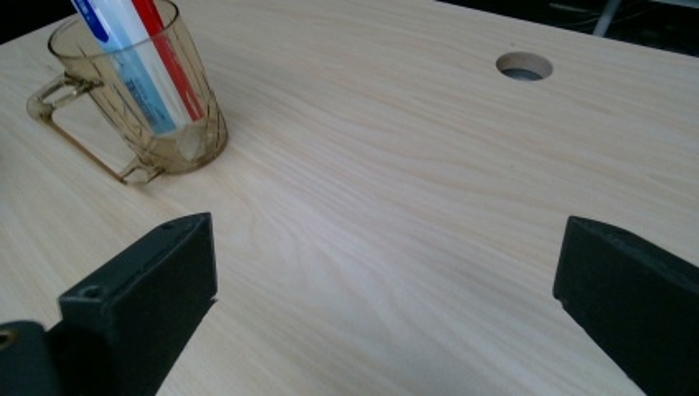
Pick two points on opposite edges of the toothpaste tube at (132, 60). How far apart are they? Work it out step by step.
Actual size ≈ 2.4 cm
Opposite edges: (117, 70), (153, 48)
Apparent size = √((153 − 117)² + (70 − 48)²) = 42 px
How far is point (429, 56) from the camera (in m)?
0.351
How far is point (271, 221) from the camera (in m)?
0.240
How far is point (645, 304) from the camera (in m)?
0.066
